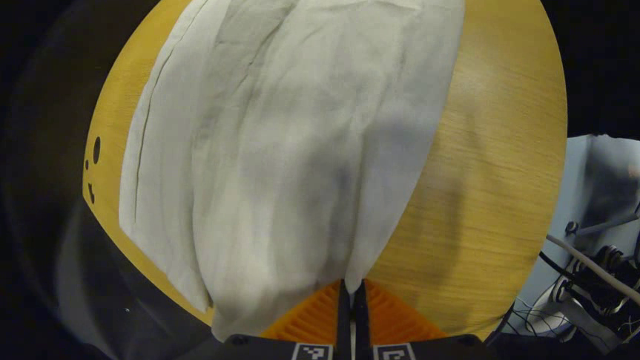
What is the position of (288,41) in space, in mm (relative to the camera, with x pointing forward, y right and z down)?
(150, -28, -118)

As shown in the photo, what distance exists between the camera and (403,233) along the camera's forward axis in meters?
0.127

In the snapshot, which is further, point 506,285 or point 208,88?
point 208,88

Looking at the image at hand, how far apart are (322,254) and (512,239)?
12.0 centimetres

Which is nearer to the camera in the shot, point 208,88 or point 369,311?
point 369,311

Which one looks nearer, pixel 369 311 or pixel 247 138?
pixel 369 311

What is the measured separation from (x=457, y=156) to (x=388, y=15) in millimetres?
125

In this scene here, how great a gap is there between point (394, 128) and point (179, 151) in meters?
0.189

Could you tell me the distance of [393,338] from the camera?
0.072m

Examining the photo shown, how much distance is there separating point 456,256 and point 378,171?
75 mm

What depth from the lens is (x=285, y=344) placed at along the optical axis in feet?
0.221

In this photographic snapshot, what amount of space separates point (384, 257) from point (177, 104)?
243 mm

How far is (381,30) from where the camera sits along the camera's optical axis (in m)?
0.130

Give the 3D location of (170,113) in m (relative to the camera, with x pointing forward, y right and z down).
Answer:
(0.205, -0.161, -0.076)

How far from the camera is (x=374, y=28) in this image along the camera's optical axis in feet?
0.431

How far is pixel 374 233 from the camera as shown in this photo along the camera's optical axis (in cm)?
13.1

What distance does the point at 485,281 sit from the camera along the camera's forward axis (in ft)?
0.358

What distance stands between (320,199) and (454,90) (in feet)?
0.367

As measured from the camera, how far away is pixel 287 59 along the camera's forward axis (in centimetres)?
15.0

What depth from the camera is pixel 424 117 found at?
12.3cm

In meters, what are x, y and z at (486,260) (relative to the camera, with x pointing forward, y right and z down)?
(0.110, 0.098, 0.057)
